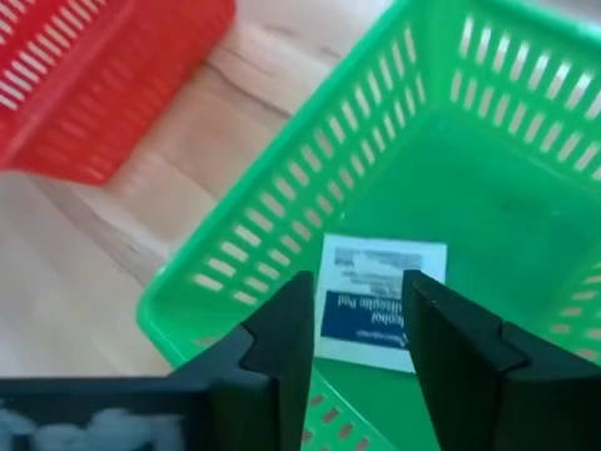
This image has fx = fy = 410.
Along the camera's viewing axis, point (378, 228) is seventeen centimetres out.
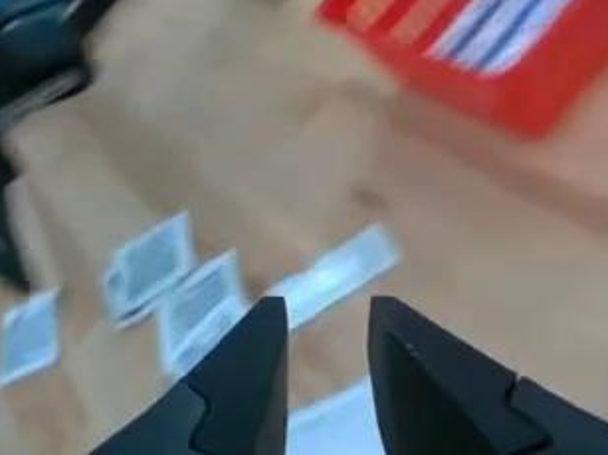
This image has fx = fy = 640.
Along the camera's viewing axis, point (88, 153) is forty-five centimetres out.
